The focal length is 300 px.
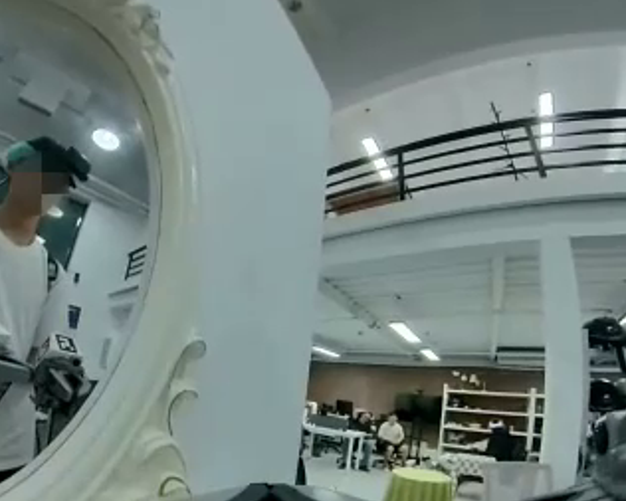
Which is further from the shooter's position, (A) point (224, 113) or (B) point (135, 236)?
(A) point (224, 113)

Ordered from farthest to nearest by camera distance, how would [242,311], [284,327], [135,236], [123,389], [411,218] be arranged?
[411,218] > [284,327] > [242,311] > [135,236] > [123,389]

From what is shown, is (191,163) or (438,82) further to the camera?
(438,82)

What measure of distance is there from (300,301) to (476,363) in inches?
252.40

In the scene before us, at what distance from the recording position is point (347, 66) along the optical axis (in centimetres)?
392.4

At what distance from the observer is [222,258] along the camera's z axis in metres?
0.44

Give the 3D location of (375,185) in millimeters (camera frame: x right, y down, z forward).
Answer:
(679, -722, 3384)

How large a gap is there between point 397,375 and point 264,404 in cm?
576.9

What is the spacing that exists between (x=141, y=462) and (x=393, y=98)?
4641 mm

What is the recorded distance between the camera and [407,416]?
5.16 m

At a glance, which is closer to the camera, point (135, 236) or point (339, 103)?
point (135, 236)

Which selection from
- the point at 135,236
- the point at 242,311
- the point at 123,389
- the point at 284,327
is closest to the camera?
the point at 123,389

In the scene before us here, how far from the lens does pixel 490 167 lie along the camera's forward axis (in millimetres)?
3182

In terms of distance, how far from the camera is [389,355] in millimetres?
5499

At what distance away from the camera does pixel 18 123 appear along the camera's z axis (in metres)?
0.24

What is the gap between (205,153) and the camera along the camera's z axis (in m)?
0.44

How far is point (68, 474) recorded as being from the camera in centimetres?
16.1

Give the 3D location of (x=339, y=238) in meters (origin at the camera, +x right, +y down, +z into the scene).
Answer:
(0.274, -0.125, 3.153)

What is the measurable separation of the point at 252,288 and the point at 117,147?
0.954ft

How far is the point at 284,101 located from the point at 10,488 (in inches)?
32.48

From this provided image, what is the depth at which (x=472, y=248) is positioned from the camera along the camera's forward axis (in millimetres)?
2399

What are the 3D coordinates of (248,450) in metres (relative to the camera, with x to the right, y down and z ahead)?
(-0.099, 0.321, 0.400)

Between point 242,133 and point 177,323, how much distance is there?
1.223 ft
